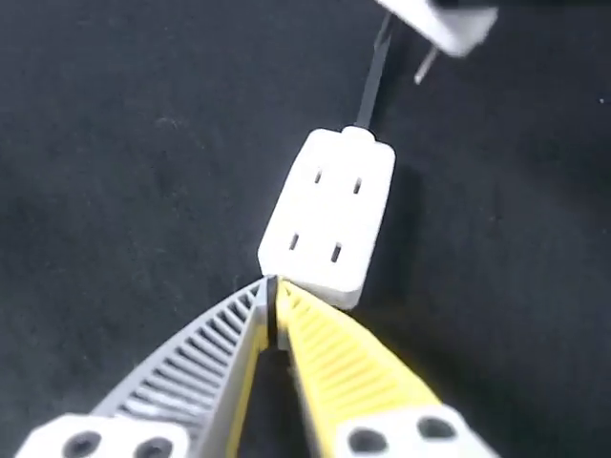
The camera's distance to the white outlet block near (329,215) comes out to 0.131 m.
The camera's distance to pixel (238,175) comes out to 0.161 m.
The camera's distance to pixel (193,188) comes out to 0.159 m.
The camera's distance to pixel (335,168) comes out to 0.138 m.
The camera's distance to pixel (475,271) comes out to 0.139 m.
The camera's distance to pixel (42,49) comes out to 0.191 m.
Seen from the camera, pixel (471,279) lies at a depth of 0.138 m.
